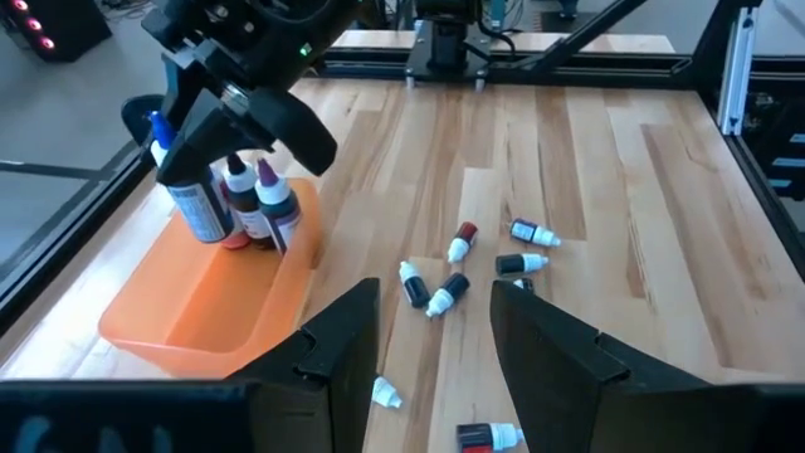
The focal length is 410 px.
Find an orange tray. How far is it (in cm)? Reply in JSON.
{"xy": [203, 310], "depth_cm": 38.6}
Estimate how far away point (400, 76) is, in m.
0.651
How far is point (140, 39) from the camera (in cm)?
292.0
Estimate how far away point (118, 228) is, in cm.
46.5
